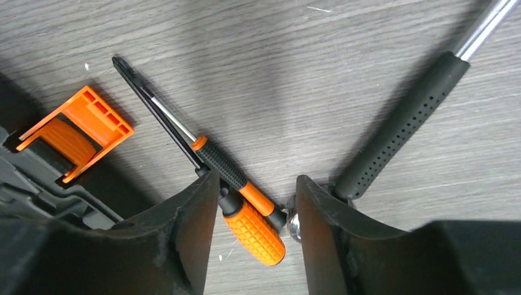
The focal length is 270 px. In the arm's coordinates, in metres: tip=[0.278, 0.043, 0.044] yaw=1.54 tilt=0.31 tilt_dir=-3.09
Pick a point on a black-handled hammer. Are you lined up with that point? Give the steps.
Black-handled hammer: pixel (399, 126)
Where the gripper would land: (258, 143)
Offset right in the image ≈ 0.081 m
Offset up in the image ≈ 0.023 m
Image right, in the arm's axes = (cos(yaw), sin(yaw)) = (cos(1.54), sin(1.54)) = (0.031, 1.000)
Image up, in the arm's axes = (-sin(yaw), cos(yaw)) = (-1.000, 0.031)
Move = offset right × image right + offset up × image up = 0.081 × (0.031, 1.000) + 0.023 × (-1.000, 0.031) = (-0.020, 0.082) m
Target = tip + move = (0.278, 0.043) + (-0.020, 0.082) = (0.258, 0.125) m
Length of the move = √((-0.020)² + 0.082²) = 0.084 m
Lined up (within 0.02 m)? 0.084 ≥ 0.02, so no
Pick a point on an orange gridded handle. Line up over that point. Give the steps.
Orange gridded handle: pixel (258, 233)
Where the gripper would land: (258, 143)
Offset right in the image ≈ 0.000 m
Offset up in the image ≈ -0.068 m
Image right, in the arm's axes = (cos(yaw), sin(yaw)) = (cos(1.54), sin(1.54)) = (0.031, 1.000)
Image up, in the arm's axes = (-sin(yaw), cos(yaw)) = (-1.000, 0.031)
Move = offset right × image right + offset up × image up = 0.000 × (0.031, 1.000) + (-0.068) × (-1.000, 0.031) = (0.068, -0.002) m
Target = tip + move = (0.278, 0.043) + (0.068, -0.002) = (0.346, 0.041) m
Length of the move = √(0.068² + (-0.002)²) = 0.068 m
Lined up already (within 0.02 m)? 0.068 ≥ 0.02, so no
